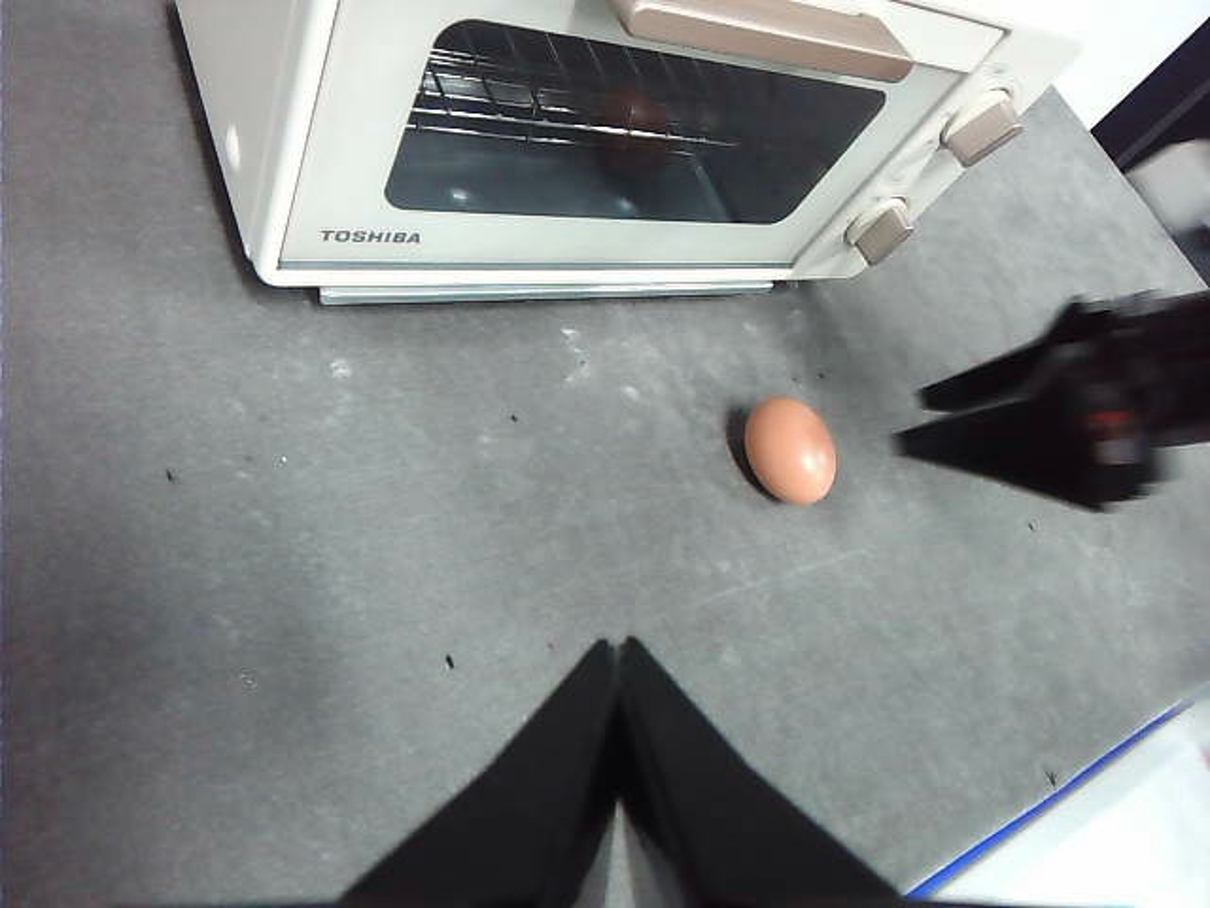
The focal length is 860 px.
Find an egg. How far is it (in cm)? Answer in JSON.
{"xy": [787, 439], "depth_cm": 44.6}
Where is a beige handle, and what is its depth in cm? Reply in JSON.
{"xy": [796, 33], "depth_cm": 29.8}
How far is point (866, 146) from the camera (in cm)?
43.3
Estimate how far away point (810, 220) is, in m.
0.478
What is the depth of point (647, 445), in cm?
44.0
